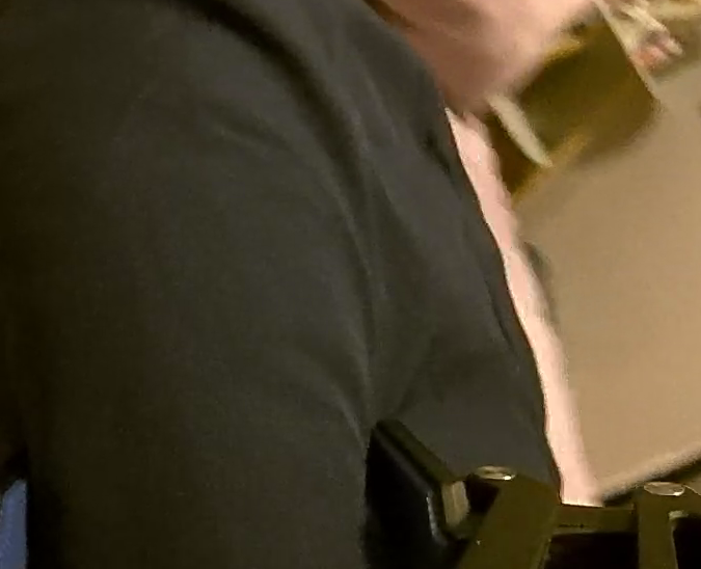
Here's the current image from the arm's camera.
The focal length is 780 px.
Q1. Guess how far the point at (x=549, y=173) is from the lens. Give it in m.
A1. About 2.333 meters

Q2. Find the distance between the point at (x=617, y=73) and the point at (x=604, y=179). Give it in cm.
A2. About 33.8 centimeters

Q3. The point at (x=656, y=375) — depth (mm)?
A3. About 1972 millimeters

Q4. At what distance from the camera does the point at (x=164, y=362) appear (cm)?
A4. About 12.7 centimeters

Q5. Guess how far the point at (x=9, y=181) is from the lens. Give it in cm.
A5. About 14.9 centimeters

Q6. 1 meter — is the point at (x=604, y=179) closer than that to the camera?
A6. No

